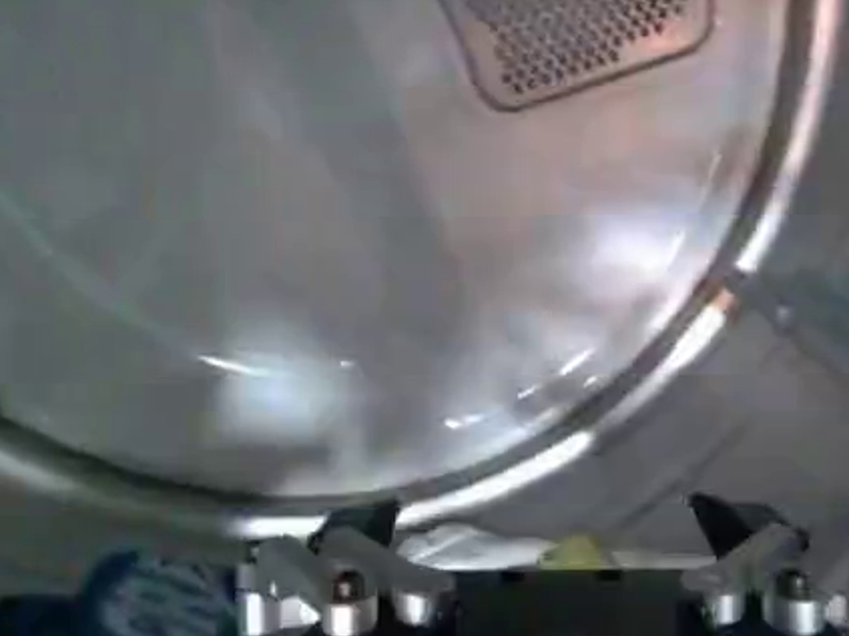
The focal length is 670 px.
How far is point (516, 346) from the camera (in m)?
0.510
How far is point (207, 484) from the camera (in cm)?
48.6
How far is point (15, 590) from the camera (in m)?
0.366
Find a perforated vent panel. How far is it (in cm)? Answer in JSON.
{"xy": [569, 1], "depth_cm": 41.6}
